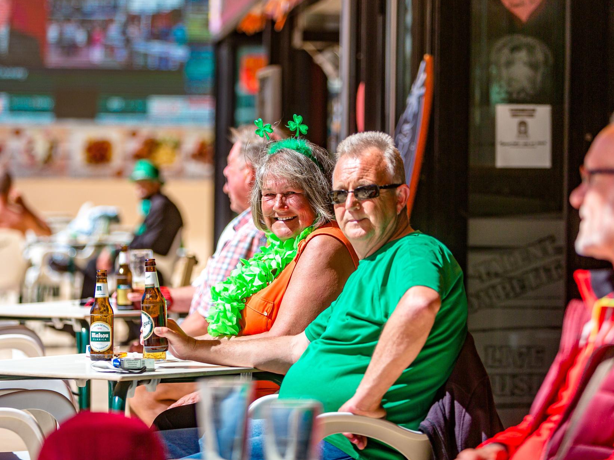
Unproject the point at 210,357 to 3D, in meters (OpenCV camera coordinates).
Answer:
(-0.27, 0.36, 4.87)

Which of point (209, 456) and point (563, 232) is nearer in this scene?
point (209, 456)

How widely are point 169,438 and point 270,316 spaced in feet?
2.00

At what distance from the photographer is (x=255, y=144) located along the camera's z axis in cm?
655

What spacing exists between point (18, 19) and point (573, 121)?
23.3 meters

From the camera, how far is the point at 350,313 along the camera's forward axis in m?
4.34

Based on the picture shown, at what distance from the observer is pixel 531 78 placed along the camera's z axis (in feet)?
22.2

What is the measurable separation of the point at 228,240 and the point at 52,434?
4360mm

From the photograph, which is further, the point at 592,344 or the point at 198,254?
the point at 198,254

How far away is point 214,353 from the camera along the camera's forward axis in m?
4.87

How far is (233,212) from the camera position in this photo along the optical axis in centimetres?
1797

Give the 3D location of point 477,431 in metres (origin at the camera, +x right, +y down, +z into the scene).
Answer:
(0.38, 0.45, 3.84)

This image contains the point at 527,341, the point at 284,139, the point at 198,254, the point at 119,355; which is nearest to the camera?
the point at 119,355

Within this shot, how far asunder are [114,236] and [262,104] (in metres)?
3.21

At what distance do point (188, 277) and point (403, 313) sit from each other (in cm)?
599

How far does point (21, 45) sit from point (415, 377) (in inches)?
1010

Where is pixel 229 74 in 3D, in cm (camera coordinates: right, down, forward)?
(-82, -163, 1795)

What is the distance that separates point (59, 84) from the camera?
28.9 meters

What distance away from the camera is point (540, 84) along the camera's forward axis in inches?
267

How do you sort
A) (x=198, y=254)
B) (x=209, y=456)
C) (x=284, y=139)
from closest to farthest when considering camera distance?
(x=209, y=456) < (x=284, y=139) < (x=198, y=254)

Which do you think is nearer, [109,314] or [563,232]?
[109,314]

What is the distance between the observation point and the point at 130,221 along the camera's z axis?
2978 centimetres

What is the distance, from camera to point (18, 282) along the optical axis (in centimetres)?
1320
